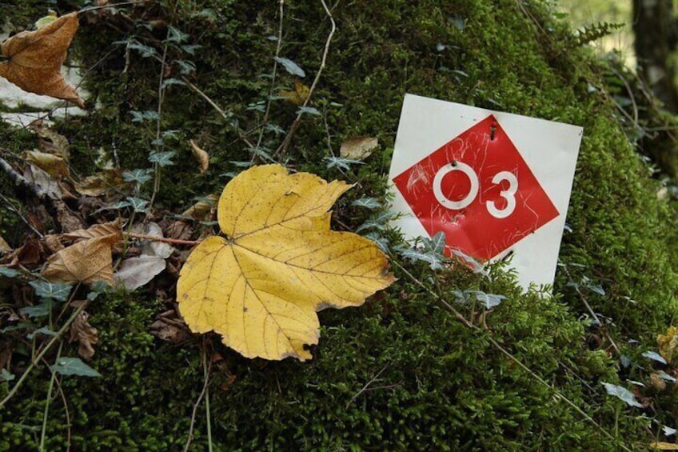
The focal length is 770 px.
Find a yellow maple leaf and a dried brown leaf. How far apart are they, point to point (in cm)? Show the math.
Yellow maple leaf: at (276, 266), depth ≈ 44.5 cm
Dried brown leaf: at (82, 262), depth ≈ 44.3 cm
Offset across the image ≈ 11.2 cm
Depth offset = 44.5 - 44.3 = 0.2 cm
Straight-line distance = √(offset across the image² + depth offset²) = √(11.2² + 0.2²) = 11.2 cm
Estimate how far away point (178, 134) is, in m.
0.542
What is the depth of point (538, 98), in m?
0.612
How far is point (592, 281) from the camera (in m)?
0.538
